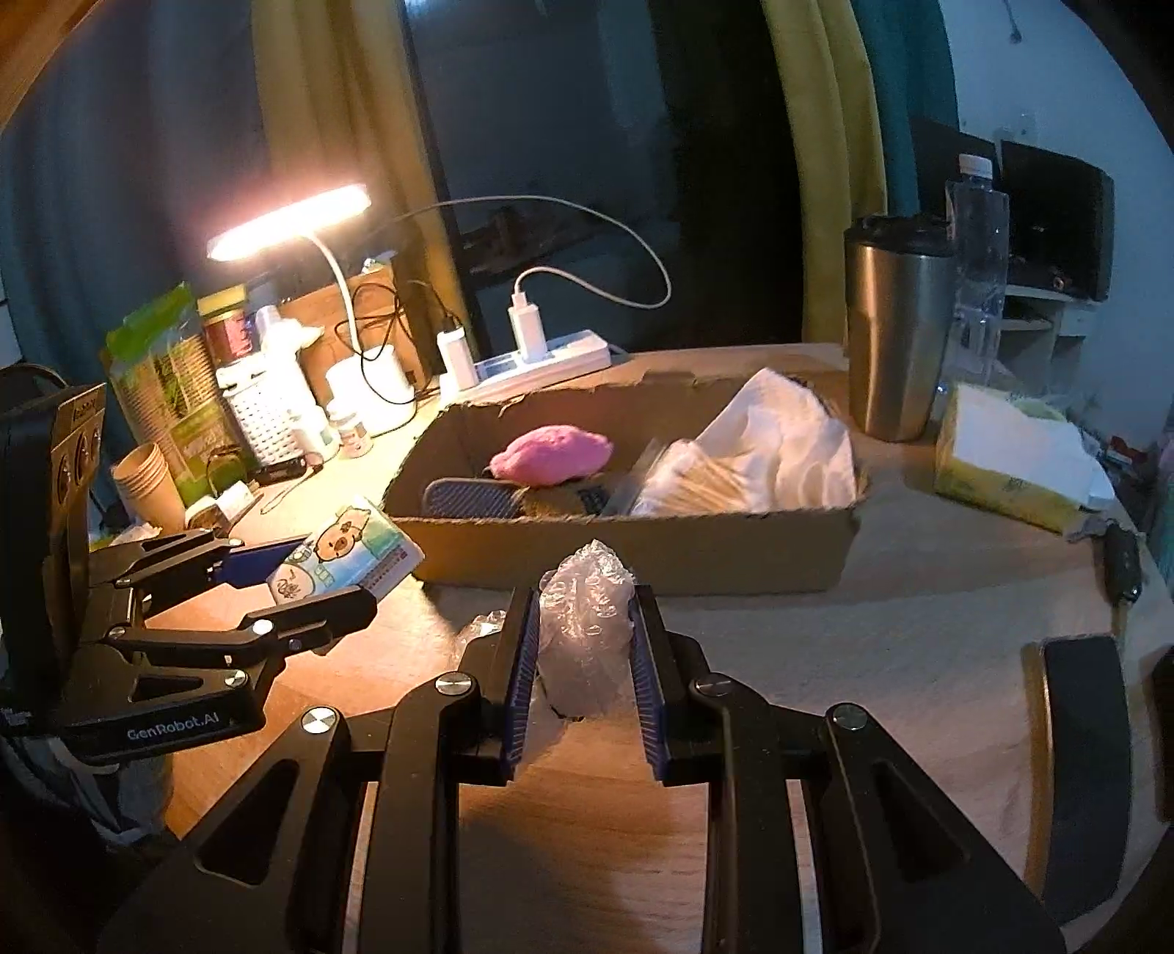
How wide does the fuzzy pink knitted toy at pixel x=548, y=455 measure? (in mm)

around 33 mm

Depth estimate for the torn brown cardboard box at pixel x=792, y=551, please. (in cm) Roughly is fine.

around 19 cm

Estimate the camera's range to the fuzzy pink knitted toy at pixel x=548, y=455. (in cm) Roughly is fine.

around 25 cm

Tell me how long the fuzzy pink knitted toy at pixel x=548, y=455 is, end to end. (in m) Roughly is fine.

around 0.07 m

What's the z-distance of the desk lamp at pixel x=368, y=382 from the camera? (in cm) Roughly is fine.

around 46 cm

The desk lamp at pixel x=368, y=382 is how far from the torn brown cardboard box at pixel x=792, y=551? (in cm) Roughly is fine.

around 45 cm

